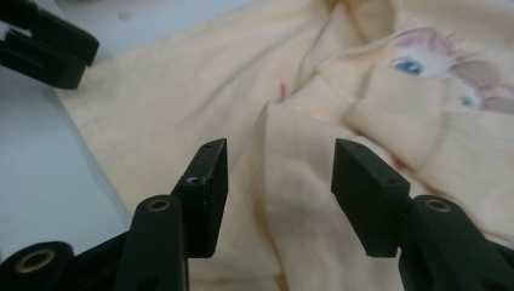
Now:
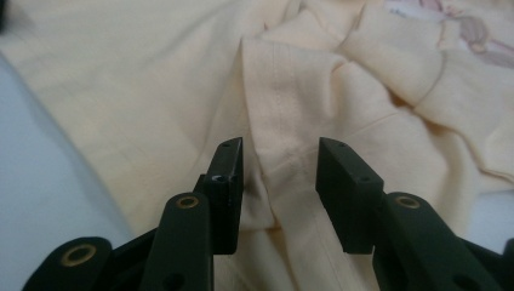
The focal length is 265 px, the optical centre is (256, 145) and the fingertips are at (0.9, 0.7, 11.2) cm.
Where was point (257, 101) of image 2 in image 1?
[273, 164]
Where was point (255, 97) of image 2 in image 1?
[272, 161]
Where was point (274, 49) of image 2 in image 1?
[290, 118]
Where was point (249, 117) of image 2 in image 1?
[266, 179]
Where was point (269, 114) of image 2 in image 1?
[283, 175]
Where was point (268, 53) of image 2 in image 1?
[285, 123]
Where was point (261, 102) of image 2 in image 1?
[277, 166]
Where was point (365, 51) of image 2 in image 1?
[370, 120]
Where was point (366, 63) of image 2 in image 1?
[371, 132]
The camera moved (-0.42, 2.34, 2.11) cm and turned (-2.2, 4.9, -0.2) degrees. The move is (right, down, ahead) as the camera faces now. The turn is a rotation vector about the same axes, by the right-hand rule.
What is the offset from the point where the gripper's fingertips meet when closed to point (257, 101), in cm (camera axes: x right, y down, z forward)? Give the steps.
Same point in image 1: (273, 164)
Lens distortion: small
Without the rotation = (273, 164) rotated by (2.2, -4.9, 0.2) degrees = (250, 154)
Shift in y = 154 - 101 = 53 px
Pixels from centre = 154 - 145 = 9 px
Depth = (focal length * move down - pixels from centre * move ahead) / shift = (265 * 2.34 - 9 * 2.11) / 53 = (620.1 - 18.99) / 53 = 601.11 / 53 = 11.3 cm
Right of the camera = (x - centre x) * depth / focal length = (257 - 256) * 11.3 / 265 = 0.0 cm
Down from the camera = (y - centre y) * depth / focal length = (101 - 145) * 11.3 / 265 = -1.9 cm
Offset = (right, down, depth) - fingertips = (0.0, -1.9, 11.3) - (0.9, 0.7, 11.2) = (-0.9, -2.6, 0.1) cm
Is that point where the fingertips would close? no
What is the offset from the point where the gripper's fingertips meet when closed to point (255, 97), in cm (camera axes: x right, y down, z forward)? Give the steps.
Same point in image 1: (272, 161)
Lens distortion: small
Without the rotation = (272, 161) rotated by (2.2, -4.9, 0.2) degrees = (249, 151)
Shift in y = 151 - 97 = 54 px
Pixels from centre = 151 - 145 = 6 px
Depth = (focal length * move down - pixels from centre * move ahead) / shift = (265 * 2.34 - 6 * 2.11) / 54 = (620.1 - 12.66) / 54 = 607.44 / 54 = 11.2 cm
Right of the camera = (x - centre x) * depth / focal length = (255 - 256) * 11.2 / 265 = 0.0 cm
Down from the camera = (y - centre y) * depth / focal length = (97 - 145) * 11.2 / 265 = -2.0 cm
Offset = (right, down, depth) - fingertips = (0.0, -2.0, 11.2) - (0.9, 0.7, 11.2) = (-0.9, -2.7, 0.0) cm
Is that point where the fingertips would close? no
